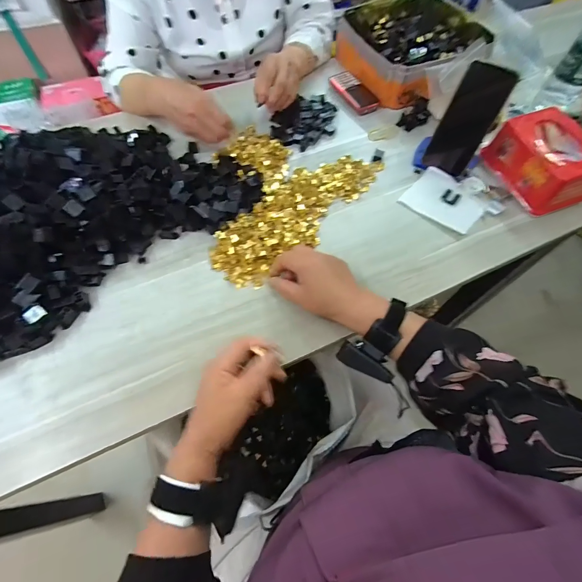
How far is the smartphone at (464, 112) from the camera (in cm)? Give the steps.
Edges: (498, 65), (440, 169)
True size across the view ~ 19.1 cm
Size in the image = sqrt((498 - 440)**2 + (169 - 65)**2) = 119 px
Focal length ~ 320 px
Distance from the camera = focal length * true size / size in the image = 320 * 19.1 / 119 = 51.4 cm
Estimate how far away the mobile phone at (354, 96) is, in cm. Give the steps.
Edges: (336, 74), (373, 111)
True size across the view ~ 11.0 cm
Size in the image = sqrt((373 - 336)**2 + (111 - 74)**2) = 52 px
Distance from the camera = focal length * true size / size in the image = 320 * 11.0 / 52 = 67.7 cm
